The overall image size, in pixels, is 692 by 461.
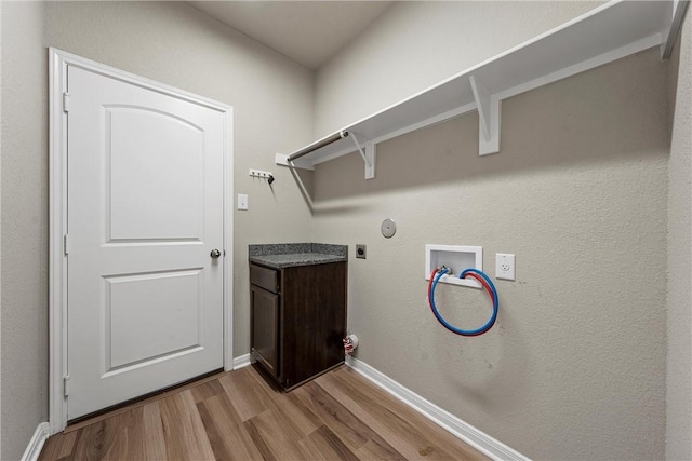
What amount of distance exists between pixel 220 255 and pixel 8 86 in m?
1.18

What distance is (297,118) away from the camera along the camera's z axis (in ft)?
7.33

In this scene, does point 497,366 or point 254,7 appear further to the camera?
point 254,7

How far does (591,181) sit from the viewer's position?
3.05 feet

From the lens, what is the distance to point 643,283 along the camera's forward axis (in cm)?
84

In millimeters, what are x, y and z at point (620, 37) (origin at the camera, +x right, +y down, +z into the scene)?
(923, -652, 834)

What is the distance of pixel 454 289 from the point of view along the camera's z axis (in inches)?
51.4

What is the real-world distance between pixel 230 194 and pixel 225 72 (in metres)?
0.91

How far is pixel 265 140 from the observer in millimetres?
2029

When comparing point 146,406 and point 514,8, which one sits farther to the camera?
point 146,406

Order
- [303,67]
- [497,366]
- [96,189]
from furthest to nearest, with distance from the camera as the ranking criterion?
1. [303,67]
2. [96,189]
3. [497,366]

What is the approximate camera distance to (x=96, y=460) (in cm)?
112

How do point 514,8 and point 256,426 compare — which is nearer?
point 514,8

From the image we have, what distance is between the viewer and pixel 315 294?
1.74 m

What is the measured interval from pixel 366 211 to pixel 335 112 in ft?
3.07

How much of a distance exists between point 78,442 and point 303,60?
2894mm

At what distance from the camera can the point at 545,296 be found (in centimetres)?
103

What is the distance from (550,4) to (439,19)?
55cm

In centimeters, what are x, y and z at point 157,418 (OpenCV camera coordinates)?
(-104, 104, 137)

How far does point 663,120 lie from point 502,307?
849mm

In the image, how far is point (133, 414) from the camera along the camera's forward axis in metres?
1.40

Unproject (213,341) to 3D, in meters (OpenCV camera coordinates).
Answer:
(-0.95, 0.80, 1.77)

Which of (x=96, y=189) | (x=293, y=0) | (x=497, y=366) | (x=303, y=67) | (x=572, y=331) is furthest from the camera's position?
(x=303, y=67)
